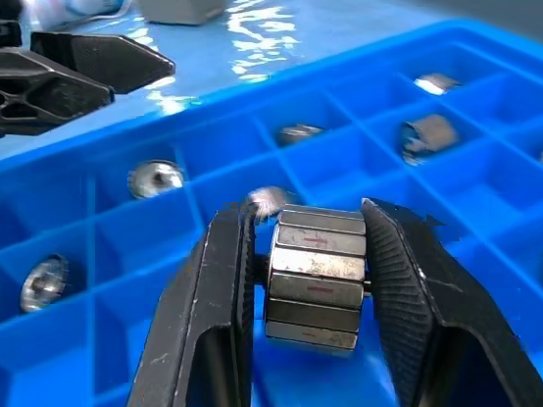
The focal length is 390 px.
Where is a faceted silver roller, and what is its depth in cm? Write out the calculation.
Position in the image: (155, 178)
Edges: (129, 186), (181, 169)
Span in the image = √((181 - 129)² + (186 - 169)²) = 55 px
Real span ≈ 3.1 cm
Distance from the camera = focal length × real span / span in the image = 390 × 3.1 / 55 = 22.0 cm
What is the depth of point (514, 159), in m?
0.191
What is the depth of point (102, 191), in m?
0.228
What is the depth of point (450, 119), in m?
0.221
